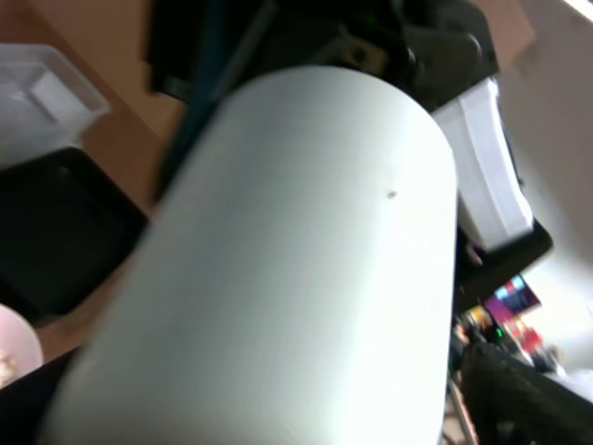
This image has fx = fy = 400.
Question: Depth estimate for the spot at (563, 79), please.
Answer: 3131mm

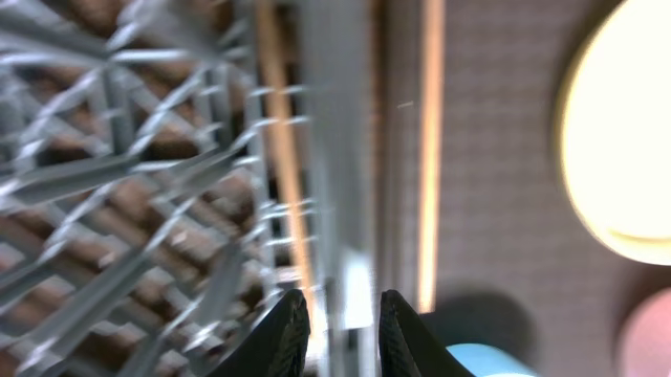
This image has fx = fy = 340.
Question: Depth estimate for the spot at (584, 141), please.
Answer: 215mm

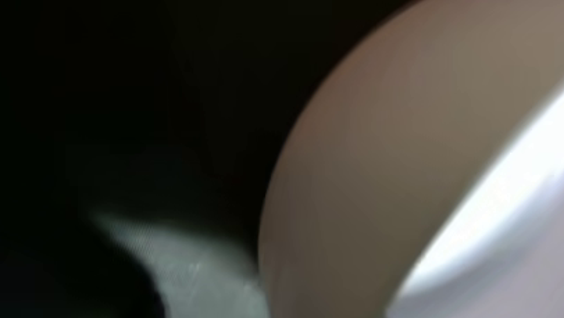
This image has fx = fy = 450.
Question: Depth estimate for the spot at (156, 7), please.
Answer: 68mm

